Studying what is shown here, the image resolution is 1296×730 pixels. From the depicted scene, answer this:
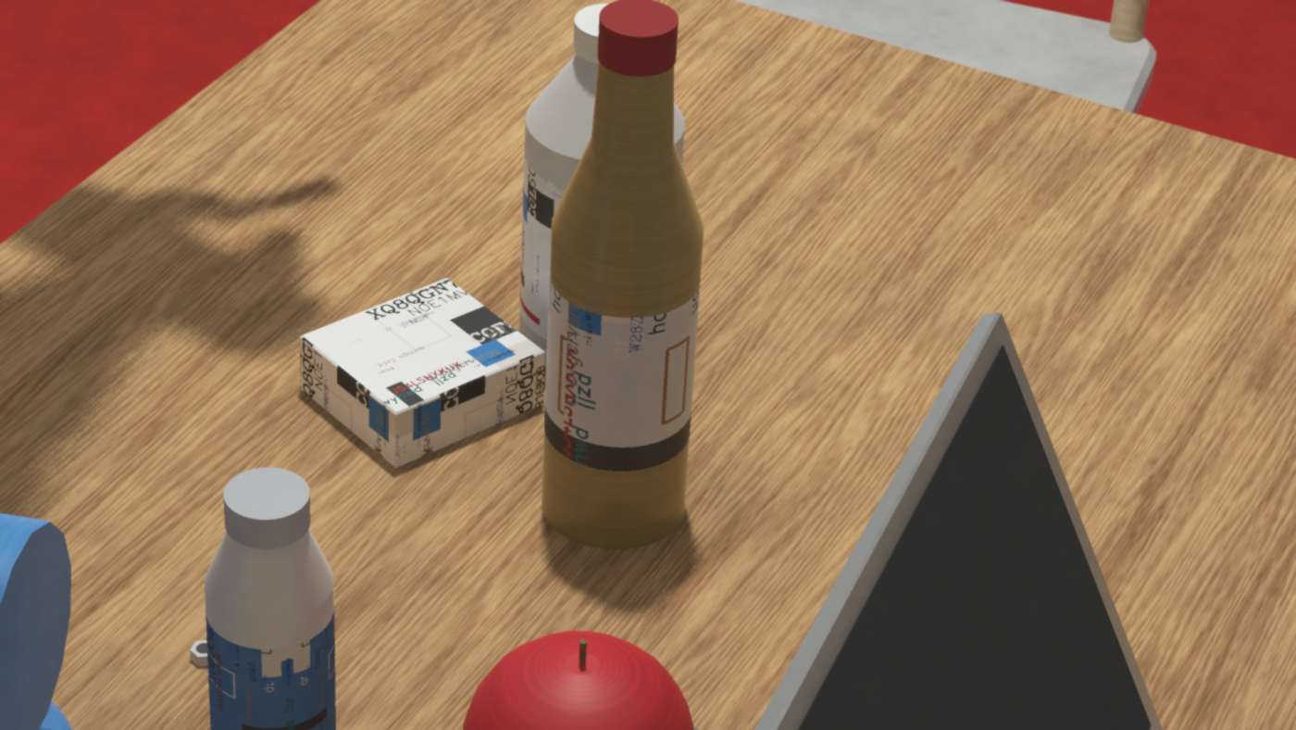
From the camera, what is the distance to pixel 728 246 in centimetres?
145.6

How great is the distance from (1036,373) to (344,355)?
31.1cm

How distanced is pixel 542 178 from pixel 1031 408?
29.4cm

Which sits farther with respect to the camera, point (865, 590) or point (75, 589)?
point (75, 589)

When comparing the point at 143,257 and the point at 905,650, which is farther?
the point at 143,257

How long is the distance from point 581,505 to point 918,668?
0.286 meters

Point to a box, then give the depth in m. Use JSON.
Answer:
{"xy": [421, 371], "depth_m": 1.310}

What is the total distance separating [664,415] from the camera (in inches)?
48.51

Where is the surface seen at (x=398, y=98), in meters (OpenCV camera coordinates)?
(-0.126, -0.135, 1.555)

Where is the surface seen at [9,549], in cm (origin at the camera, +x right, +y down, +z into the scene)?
(-21.3, 6.2, 102.7)

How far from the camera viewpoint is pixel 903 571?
0.996 metres

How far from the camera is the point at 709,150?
1528 millimetres

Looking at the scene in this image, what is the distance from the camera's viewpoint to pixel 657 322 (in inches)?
47.35

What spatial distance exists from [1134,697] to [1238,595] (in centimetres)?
12.9

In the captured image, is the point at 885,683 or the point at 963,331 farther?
the point at 963,331

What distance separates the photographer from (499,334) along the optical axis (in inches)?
52.57

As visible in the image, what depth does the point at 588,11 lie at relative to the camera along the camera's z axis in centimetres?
130.3

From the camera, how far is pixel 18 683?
1.044 m
